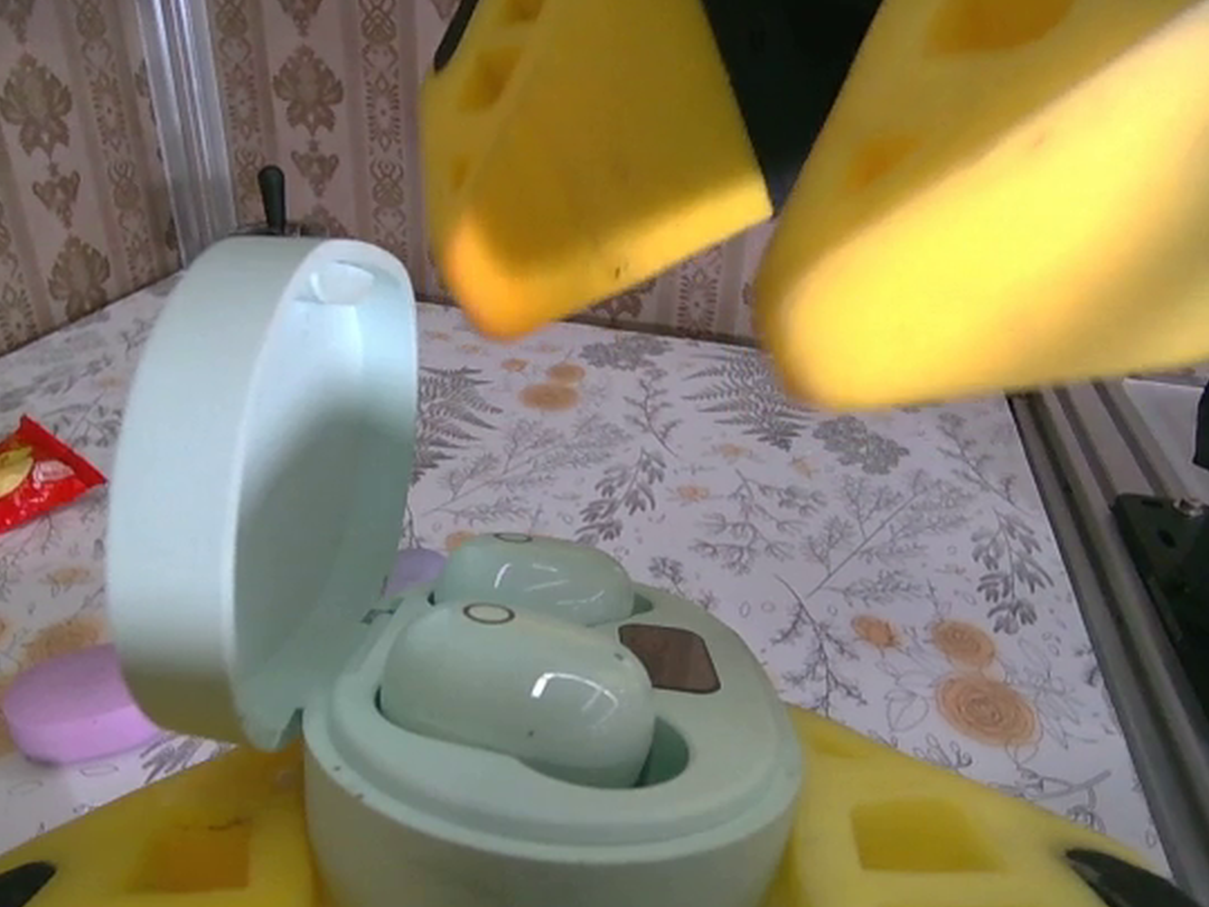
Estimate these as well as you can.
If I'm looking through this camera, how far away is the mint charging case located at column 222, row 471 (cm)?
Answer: 5.1 cm
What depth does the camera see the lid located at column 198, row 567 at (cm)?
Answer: 5.0 cm
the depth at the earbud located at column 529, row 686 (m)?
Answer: 0.062 m
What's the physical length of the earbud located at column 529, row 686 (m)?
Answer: 0.021 m
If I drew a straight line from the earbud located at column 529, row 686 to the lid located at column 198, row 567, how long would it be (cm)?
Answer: 2.5 cm
